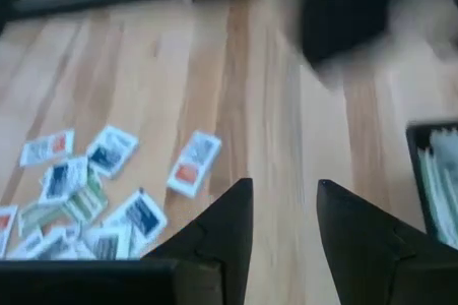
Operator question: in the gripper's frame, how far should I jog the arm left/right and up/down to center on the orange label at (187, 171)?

7.6 cm to the left; 9.0 cm down

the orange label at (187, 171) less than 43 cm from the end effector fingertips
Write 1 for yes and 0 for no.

1

